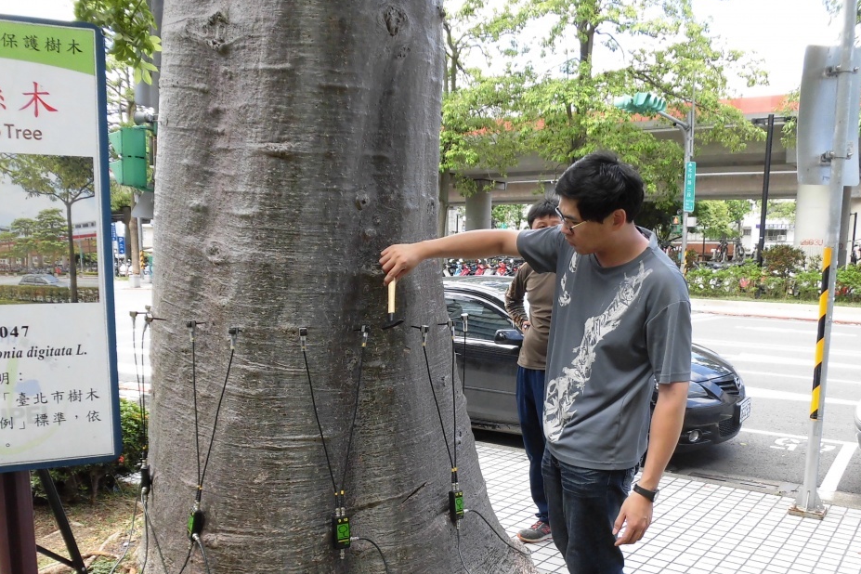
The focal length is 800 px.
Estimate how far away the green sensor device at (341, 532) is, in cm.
307.6
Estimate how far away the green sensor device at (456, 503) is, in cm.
347.9
